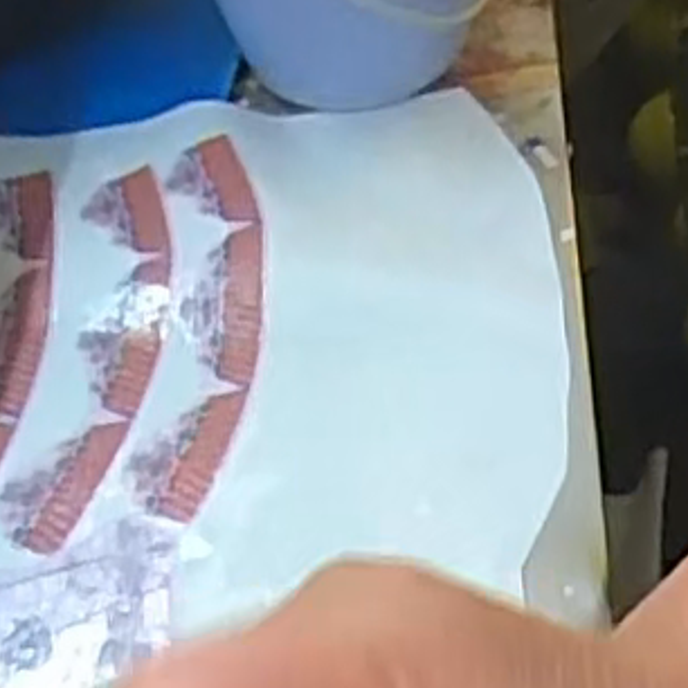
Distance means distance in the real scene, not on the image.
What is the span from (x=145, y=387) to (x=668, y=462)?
72.8cm

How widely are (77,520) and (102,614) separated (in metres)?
0.045

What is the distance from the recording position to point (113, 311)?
58.5cm

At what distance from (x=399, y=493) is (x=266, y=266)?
0.129m

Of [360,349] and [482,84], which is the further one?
[482,84]

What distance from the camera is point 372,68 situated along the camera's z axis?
636 millimetres

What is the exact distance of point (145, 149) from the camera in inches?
25.54

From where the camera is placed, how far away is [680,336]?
1.107 m

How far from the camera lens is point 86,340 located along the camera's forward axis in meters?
0.575

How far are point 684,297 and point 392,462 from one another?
64.9 centimetres

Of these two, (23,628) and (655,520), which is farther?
(655,520)

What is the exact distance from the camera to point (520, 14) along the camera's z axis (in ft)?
2.365

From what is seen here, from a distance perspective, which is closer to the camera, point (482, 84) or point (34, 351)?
point (34, 351)

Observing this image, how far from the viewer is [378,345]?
1.832 feet

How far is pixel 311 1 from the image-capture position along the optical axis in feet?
1.948

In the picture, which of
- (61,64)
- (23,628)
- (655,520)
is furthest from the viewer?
(655,520)

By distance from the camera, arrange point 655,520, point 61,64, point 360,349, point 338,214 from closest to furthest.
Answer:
point 360,349, point 338,214, point 61,64, point 655,520

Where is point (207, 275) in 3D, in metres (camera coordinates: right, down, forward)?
(-0.056, -0.028, 0.583)

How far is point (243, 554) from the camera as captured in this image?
1.611ft

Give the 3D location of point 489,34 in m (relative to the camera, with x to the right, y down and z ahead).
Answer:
(0.073, -0.155, 0.704)

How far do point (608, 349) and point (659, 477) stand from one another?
152mm

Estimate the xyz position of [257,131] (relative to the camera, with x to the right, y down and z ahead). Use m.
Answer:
(-0.040, -0.099, 0.660)

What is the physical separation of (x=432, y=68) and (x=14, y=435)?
253 mm
